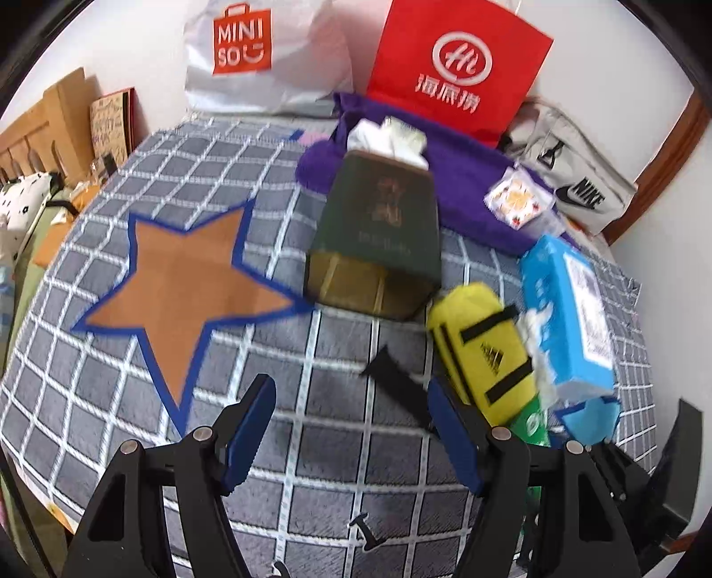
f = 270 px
### How long would a straight line from the point at <438, 464> to the yellow pouch @ <482, 351> be? [centimeters]
8.6 cm.

### Check whether the point at <376, 507> lies at a greater depth than the yellow pouch @ <482, 351>. Reply YES or NO.
NO.

### quick q: the point at <442, 137> farther from cam than the point at <567, 362>? Reply YES or NO.
YES.

